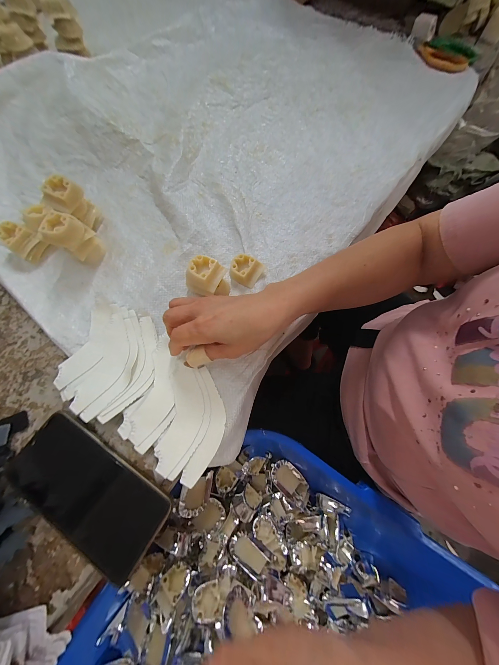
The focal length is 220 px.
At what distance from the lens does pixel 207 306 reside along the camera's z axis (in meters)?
0.216

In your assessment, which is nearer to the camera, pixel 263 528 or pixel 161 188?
pixel 263 528

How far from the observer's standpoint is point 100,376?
25.8 centimetres

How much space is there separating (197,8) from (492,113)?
1.074 meters

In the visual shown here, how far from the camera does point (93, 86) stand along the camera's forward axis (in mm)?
379

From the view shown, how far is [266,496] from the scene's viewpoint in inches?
13.78

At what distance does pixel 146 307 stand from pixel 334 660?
358 mm

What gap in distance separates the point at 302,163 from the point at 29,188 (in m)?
0.434

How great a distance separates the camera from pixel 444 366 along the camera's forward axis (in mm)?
220

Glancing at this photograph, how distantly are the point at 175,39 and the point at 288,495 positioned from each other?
0.885 m

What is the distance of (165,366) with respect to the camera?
0.266 m

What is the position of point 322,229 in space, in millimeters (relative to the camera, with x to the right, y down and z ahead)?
(108, -154, 335)

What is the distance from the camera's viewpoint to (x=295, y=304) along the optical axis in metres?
0.221

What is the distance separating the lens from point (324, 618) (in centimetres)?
35.9

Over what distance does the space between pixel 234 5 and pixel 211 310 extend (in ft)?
2.666

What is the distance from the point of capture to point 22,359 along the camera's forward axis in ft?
0.899

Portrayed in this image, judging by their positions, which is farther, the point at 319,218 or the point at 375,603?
the point at 375,603

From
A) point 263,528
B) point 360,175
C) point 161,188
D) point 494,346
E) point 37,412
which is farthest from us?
point 360,175

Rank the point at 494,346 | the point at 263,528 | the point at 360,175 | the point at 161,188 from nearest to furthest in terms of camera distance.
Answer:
1. the point at 494,346
2. the point at 263,528
3. the point at 161,188
4. the point at 360,175

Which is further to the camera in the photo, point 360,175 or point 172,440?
point 360,175

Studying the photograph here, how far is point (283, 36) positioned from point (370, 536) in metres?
1.065

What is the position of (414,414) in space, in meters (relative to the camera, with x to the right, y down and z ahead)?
(0.165, 0.083, 0.225)

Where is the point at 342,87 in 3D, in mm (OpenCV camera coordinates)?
(190, -502, 459)
